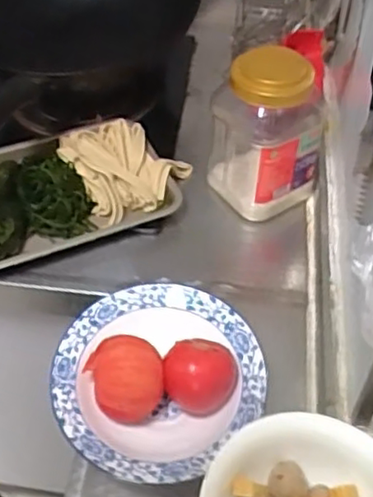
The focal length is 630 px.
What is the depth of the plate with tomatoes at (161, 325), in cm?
54.5
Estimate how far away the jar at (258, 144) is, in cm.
69.7
